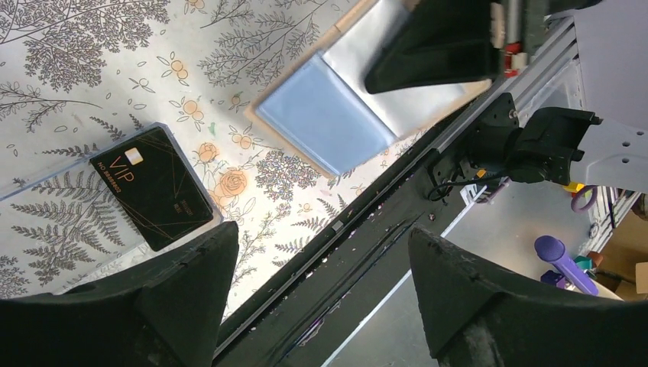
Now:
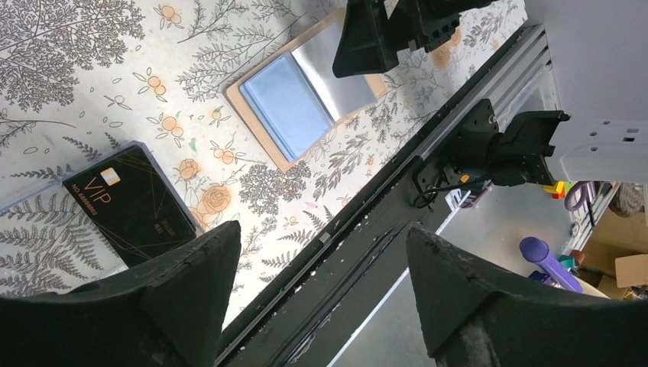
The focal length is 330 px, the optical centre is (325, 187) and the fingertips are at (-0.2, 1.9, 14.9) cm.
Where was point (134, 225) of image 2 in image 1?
[154, 204]
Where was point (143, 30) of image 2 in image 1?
[168, 15]
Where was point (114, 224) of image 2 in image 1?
[136, 202]
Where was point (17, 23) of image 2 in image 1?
[51, 5]
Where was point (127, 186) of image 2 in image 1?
[150, 166]
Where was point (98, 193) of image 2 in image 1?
[122, 172]
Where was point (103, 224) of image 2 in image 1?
[126, 202]
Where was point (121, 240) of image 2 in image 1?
[142, 218]
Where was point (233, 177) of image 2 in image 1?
[250, 162]
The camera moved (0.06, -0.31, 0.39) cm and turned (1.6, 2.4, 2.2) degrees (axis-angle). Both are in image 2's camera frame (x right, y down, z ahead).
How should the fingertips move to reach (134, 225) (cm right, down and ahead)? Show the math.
Match in image 1: (154, 204)
Lens distortion: small
With the camera's turn undone = (154, 204) rotated by (-1.6, -2.4, -2.2) degrees = (137, 221)
Parallax in y = 221 - 225 = -4 px, too small to triangulate
Estimated depth ≈ 24.8 cm
Right of the camera ≈ -14.6 cm
Down from the camera ≈ 2.9 cm
Offset = (right, down, depth) - fingertips = (-14.6, 2.9, 24.8) - (-0.2, 1.9, 14.9) = (-14.4, 1.0, 9.9) cm
Is that point where the fingertips would close? no
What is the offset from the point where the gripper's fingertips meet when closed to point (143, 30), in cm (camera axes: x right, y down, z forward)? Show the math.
Match in image 1: (168, 15)
Lens distortion: small
With the camera's turn undone = (168, 15) rotated by (-1.6, -2.4, -2.2) degrees = (147, 29)
Parallax in x = 147 - 143 = 4 px, too small to triangulate
Estimated depth ≈ 27.3 cm
Right of the camera ≈ -15.3 cm
Down from the camera ≈ -13.1 cm
Offset = (right, down, depth) - fingertips = (-15.3, -13.1, 27.3) - (-0.2, 1.9, 14.9) = (-15.1, -15.0, 12.4) cm
Is that point where the fingertips would close? no
